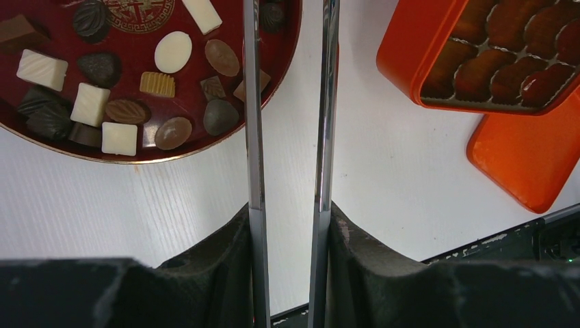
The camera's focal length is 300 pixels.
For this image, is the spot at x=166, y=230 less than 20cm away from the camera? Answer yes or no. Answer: No.
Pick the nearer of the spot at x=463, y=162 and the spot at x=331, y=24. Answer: The spot at x=331, y=24.
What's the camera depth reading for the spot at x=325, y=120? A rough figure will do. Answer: 10cm.
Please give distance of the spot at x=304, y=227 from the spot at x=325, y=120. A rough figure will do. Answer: 25cm.
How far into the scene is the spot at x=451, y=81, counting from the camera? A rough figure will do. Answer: 26cm.
